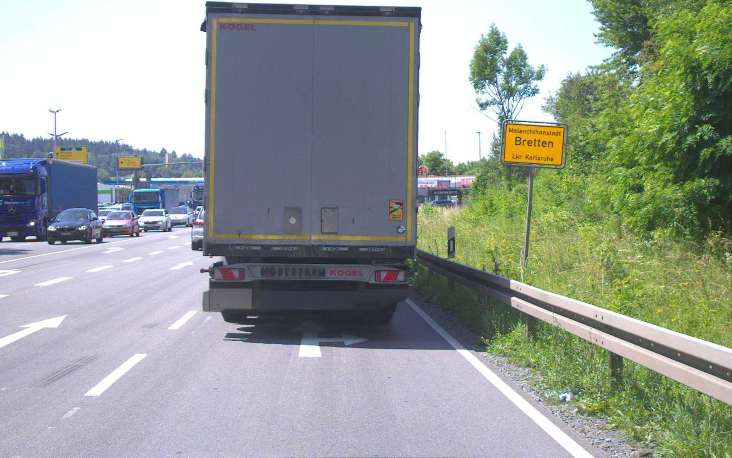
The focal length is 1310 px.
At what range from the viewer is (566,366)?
38.0ft

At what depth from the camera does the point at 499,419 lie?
1000 centimetres

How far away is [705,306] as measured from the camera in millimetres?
15981

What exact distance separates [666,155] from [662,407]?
45.0 ft

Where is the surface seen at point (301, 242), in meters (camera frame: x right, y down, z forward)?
(-0.73, 0.21, 15.25)

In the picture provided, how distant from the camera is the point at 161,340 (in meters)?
15.4

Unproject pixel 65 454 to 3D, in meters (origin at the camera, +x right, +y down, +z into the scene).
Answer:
(-1.90, 1.45, 8.31)

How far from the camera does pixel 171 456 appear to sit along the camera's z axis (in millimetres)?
8187

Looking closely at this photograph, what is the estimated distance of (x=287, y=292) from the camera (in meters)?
15.9

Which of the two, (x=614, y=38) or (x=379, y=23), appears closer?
(x=379, y=23)

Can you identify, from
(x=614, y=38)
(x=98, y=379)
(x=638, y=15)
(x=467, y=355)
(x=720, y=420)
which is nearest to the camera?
(x=720, y=420)

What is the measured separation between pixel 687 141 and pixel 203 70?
8.69 metres

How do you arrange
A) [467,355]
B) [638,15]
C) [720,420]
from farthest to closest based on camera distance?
[638,15] → [467,355] → [720,420]

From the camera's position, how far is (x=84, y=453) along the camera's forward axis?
27.2 ft

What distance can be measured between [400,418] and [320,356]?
14.3 feet

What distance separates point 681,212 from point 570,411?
10.6m

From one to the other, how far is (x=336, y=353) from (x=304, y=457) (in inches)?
250

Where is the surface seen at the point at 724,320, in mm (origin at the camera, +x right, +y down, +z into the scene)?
(4235, 1120, 15310)

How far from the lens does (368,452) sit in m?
8.53

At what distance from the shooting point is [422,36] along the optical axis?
15299mm

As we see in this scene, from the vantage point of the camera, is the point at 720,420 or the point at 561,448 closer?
the point at 720,420

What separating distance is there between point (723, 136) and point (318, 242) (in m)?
8.03

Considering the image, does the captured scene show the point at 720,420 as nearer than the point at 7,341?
Yes
